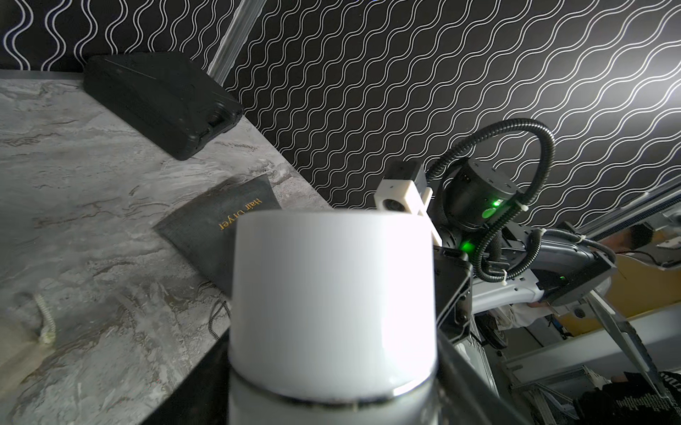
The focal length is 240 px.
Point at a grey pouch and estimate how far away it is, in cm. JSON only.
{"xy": [228, 220], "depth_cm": 39.8}
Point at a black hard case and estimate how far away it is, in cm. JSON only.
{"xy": [159, 103], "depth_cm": 41.2}
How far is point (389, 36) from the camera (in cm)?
59.3
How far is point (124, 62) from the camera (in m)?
0.41
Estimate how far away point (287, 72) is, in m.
0.70
